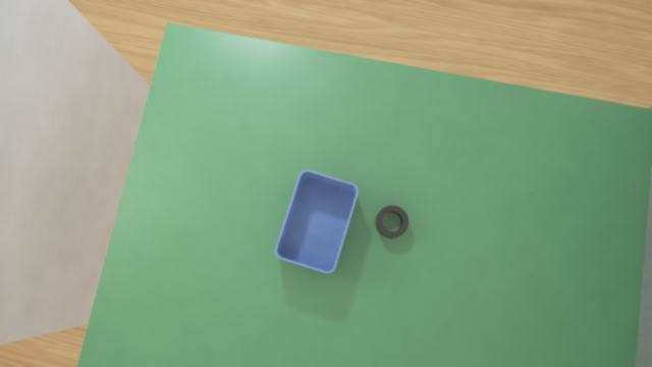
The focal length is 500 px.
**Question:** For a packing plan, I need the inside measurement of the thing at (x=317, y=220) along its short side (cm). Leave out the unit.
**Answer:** 9.0

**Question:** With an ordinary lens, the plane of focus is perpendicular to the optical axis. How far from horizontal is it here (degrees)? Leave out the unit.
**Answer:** 10

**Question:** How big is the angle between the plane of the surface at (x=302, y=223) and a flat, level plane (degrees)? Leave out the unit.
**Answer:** 0

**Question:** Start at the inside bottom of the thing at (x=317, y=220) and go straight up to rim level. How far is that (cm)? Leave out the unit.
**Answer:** 4.7

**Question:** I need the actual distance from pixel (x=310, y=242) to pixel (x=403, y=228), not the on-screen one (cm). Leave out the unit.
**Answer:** 15.1

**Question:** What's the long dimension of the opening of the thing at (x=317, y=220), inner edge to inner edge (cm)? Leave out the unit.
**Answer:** 13.7

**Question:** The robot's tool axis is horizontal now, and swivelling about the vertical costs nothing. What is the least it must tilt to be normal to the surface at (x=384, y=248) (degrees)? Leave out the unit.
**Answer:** 90

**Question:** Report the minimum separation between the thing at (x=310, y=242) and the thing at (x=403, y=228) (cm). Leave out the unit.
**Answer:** 4.0

